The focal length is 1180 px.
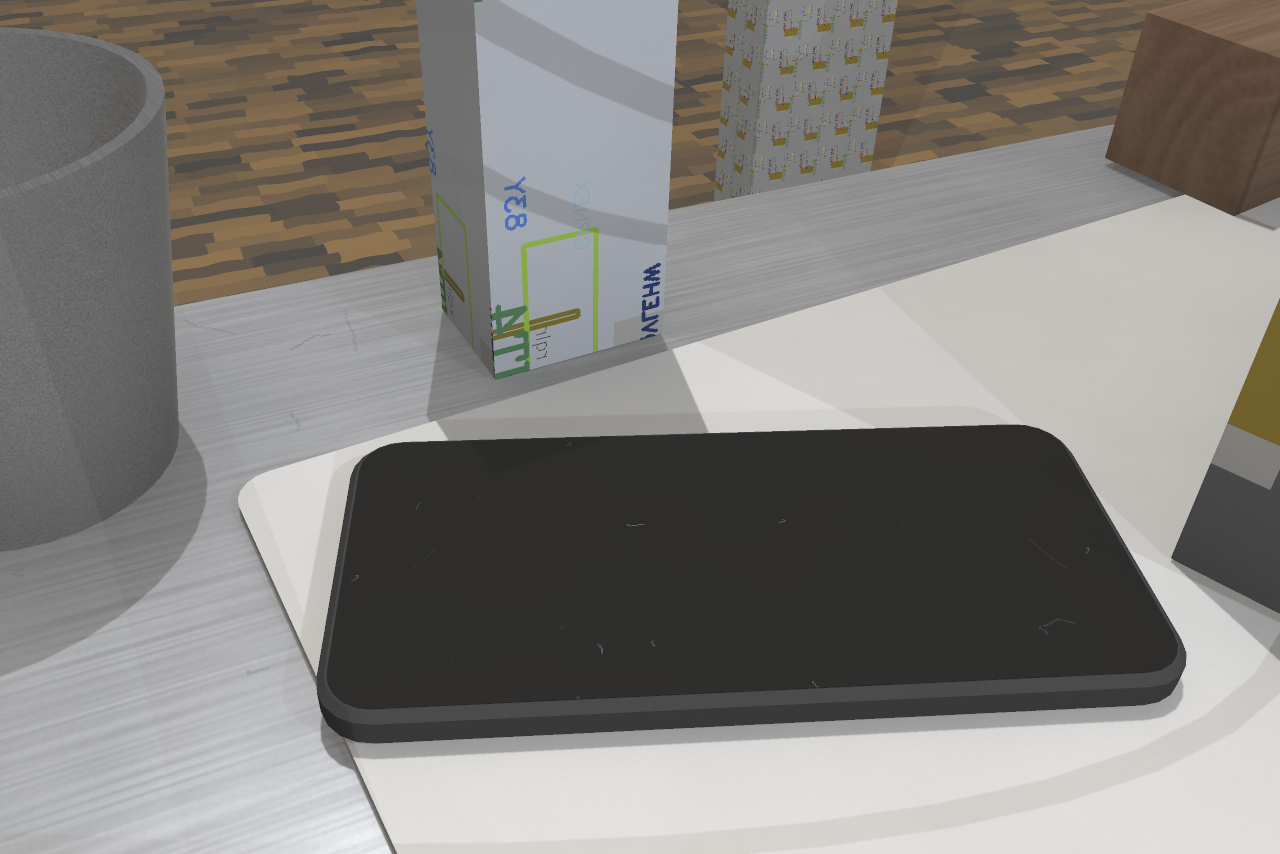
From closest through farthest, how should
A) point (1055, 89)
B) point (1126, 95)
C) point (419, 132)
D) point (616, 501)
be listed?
point (616, 501) < point (1126, 95) < point (419, 132) < point (1055, 89)

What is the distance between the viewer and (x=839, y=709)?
0.673 feet

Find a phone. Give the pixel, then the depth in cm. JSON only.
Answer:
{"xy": [730, 584], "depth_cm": 22.3}

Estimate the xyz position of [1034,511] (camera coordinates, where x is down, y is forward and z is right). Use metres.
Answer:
(0.017, 0.242, 0.081)

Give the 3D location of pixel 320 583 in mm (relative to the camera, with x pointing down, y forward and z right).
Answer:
(31, 232, -63)

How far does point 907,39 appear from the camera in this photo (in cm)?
317.5

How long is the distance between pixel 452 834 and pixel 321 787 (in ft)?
0.08

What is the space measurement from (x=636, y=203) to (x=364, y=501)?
97mm

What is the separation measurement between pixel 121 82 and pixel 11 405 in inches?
2.84

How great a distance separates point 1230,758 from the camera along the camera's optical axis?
20.5cm

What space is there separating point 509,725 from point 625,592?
0.03 m

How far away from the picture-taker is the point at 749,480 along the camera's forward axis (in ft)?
0.81

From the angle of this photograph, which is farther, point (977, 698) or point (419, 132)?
point (419, 132)

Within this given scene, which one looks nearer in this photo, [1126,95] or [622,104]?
[622,104]

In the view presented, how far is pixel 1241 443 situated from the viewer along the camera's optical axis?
222 mm

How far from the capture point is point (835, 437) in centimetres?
26.0

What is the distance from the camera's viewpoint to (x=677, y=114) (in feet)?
8.98

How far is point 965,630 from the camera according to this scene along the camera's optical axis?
0.707ft
